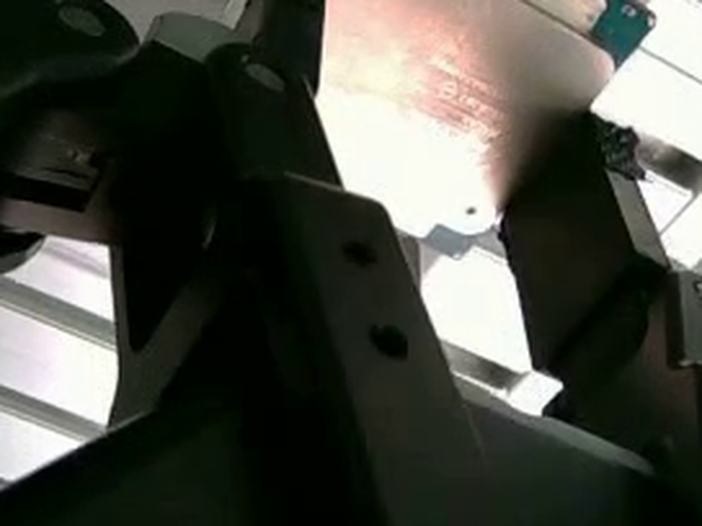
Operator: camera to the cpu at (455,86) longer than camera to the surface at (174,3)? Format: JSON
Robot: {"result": false}
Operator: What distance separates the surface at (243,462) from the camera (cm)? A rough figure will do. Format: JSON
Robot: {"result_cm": 8}
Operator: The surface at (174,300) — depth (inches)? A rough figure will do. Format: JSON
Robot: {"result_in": 4}
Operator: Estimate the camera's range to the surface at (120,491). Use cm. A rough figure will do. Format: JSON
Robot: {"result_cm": 7}
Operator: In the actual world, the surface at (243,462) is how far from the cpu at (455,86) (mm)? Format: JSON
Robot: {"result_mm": 82}
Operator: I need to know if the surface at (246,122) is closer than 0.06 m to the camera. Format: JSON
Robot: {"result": false}
